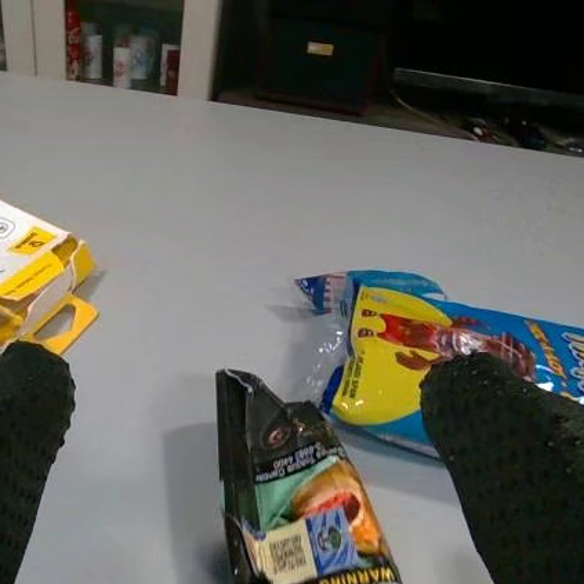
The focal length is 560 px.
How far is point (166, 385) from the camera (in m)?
0.249
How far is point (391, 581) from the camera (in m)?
0.155
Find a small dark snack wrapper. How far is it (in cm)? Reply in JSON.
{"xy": [312, 562], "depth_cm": 16.4}
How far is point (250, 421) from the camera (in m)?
0.210
